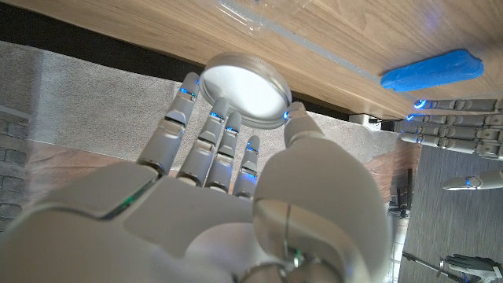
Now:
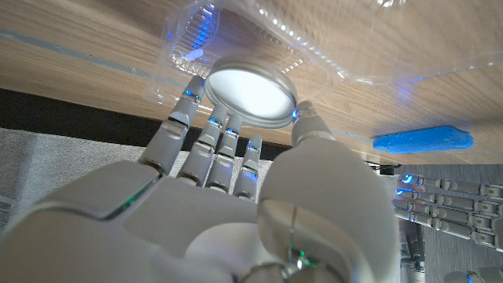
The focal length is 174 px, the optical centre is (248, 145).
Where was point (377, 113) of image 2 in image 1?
[392, 31]
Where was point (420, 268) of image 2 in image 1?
[405, 215]
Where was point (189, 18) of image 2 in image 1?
out of view
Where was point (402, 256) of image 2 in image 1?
[390, 206]
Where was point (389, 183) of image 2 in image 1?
[389, 139]
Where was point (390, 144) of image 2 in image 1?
[398, 77]
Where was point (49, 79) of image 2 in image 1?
out of view
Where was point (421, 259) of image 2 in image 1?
[407, 207]
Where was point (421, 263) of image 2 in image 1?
[407, 211]
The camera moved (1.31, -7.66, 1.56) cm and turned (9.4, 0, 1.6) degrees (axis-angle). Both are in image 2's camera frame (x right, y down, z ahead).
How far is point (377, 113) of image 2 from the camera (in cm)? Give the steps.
Same point in image 1: (392, 31)
Lens distortion: small, but non-square pixels can throw off triangulation
Depth ≈ 27.8 cm
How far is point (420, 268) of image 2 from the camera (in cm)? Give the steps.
Same point in image 1: (405, 215)
Lens distortion: small, but non-square pixels can throw off triangulation
Depth ≈ 80.2 cm
